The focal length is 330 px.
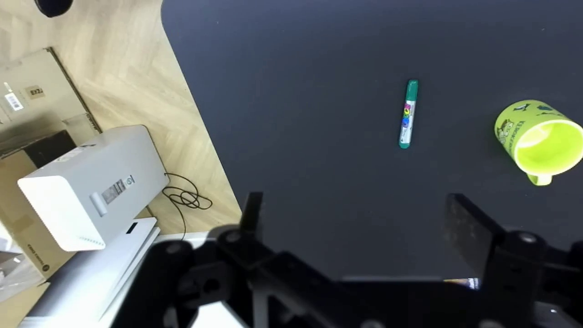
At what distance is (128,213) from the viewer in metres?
1.470

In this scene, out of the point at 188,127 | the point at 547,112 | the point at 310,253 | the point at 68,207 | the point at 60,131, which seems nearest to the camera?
the point at 547,112

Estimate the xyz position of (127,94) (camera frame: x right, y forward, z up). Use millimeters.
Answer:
(-780, 1572, 338)

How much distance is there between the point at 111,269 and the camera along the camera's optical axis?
5.412 ft

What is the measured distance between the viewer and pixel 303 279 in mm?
87

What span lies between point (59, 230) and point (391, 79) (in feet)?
4.643

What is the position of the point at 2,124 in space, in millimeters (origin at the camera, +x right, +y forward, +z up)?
(-1486, 1711, 211)

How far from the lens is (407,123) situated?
56.5 centimetres

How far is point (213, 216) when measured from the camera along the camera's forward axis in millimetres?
1818

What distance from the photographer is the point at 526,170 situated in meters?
0.479

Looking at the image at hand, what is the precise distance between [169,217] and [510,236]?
1957 mm

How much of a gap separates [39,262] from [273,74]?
1.526 meters

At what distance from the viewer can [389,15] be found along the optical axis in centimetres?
51.0

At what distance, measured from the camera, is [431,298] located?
0.292 ft

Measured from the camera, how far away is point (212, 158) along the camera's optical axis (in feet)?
5.377

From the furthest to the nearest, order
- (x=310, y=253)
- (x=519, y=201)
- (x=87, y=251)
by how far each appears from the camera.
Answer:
(x=87, y=251) > (x=310, y=253) > (x=519, y=201)

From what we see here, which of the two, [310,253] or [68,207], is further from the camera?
[68,207]

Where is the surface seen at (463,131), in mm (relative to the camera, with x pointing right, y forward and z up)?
(290, 570, 59)

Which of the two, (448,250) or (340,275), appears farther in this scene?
(340,275)

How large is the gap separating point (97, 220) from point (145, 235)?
55.9 centimetres

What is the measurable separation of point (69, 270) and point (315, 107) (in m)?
1.736

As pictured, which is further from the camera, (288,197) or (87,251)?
(87,251)

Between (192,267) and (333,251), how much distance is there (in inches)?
26.55
